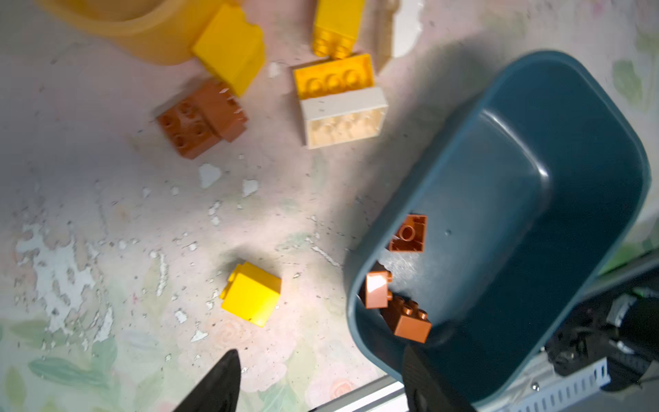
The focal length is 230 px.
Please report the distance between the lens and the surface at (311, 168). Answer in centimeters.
I'd say 20.9 centimeters.
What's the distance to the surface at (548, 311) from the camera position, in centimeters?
18.9 centimeters, roughly.
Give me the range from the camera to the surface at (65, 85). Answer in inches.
About 6.9 inches from the camera.
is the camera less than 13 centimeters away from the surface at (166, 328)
no
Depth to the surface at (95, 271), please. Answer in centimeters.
It's roughly 19.9 centimeters from the lens.
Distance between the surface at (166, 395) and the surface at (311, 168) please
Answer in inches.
Straight line: 9.8 inches.
